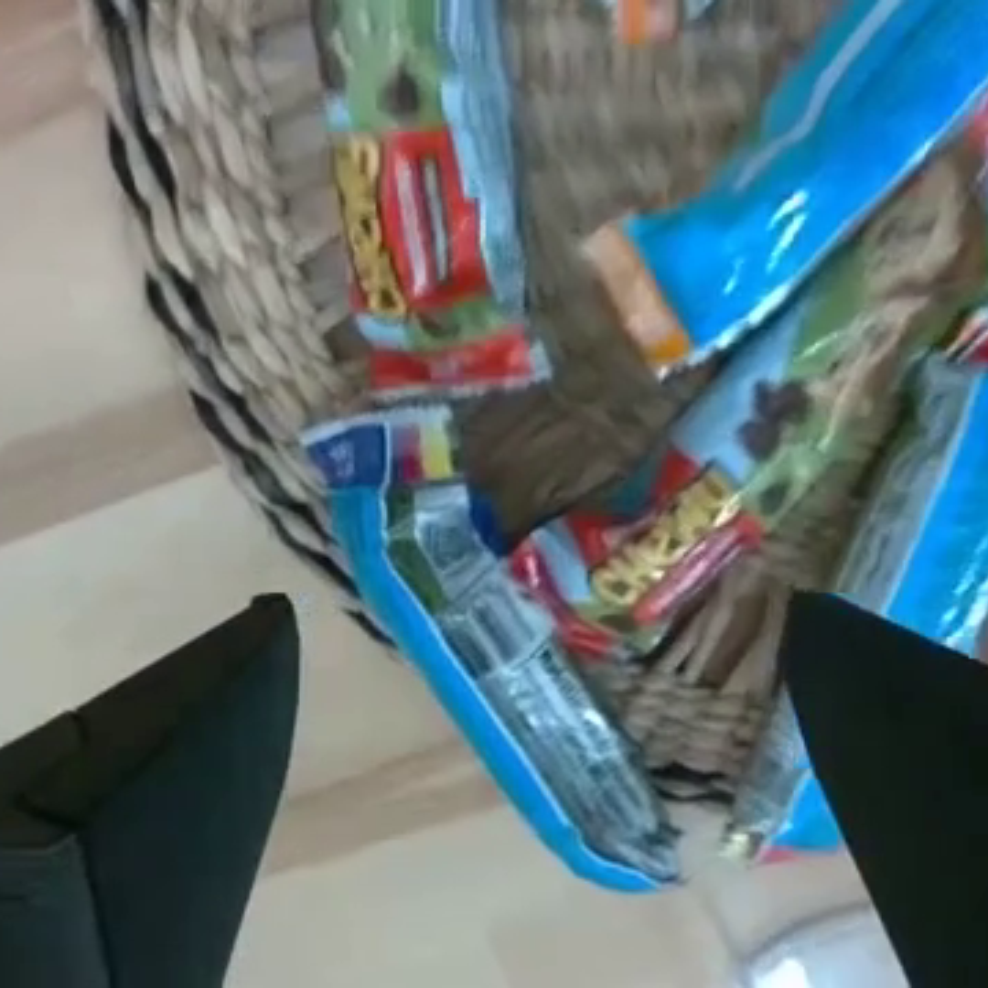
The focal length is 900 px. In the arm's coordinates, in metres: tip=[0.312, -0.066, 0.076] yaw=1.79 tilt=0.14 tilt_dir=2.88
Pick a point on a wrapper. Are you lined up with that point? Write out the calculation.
Wrapper: pixel (470, 629)
Going straight down, the gripper lands at: (502, 477)
Gap right in the picture: about -0.008 m
Gap up in the picture: about -0.024 m
Picture right, in the arm's axes = (cos(yaw), sin(yaw)) = (cos(1.79), sin(1.79)) = (-0.217, 0.976)
Picture up, in the arm's axes = (-sin(yaw), cos(yaw)) = (-0.976, -0.217)
Move = gap right * picture right + gap up * picture up = -0.008 * (-0.217, 0.976) + (-0.024) * (-0.976, -0.217) = (0.025, -0.003) m
Goal = tip + move = (0.312, -0.066) + (0.025, -0.003) = (0.337, -0.069) m
Length of the move = sqrt(0.025^2 + (-0.003)^2) = 0.025 m
Lined up (within 0.02 m)? 0.025 >= 0.02, so no
